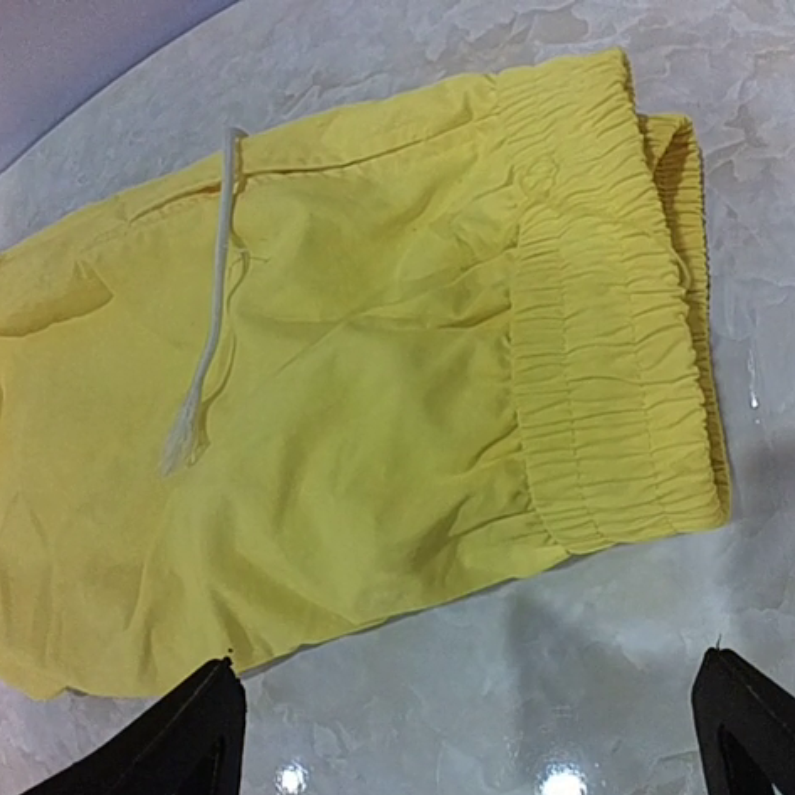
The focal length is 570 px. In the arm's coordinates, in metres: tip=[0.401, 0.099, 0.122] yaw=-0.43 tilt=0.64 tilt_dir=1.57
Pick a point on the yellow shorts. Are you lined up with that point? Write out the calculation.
Yellow shorts: pixel (458, 395)
Spot straight below the gripper: (562, 586)
Error right in the image ≈ -0.016 m
Error up in the image ≈ 0.062 m
Image right, in the arm's axes = (cos(yaw), sin(yaw)) = (cos(-0.43), sin(-0.43)) = (0.909, -0.417)
Image up, in the arm's axes = (-sin(yaw), cos(yaw)) = (0.417, 0.909)
Move = error right × image right + error up × image up = -0.016 × (0.909, -0.417) + 0.062 × (0.417, 0.909) = (0.011, 0.063) m
New position = tip + move = (0.401, 0.099) + (0.011, 0.063) = (0.412, 0.162) m
Length of the move = √(0.011² + 0.063²) = 0.064 m
Lined up (within 0.02 m)? 0.064 ≥ 0.02, so no
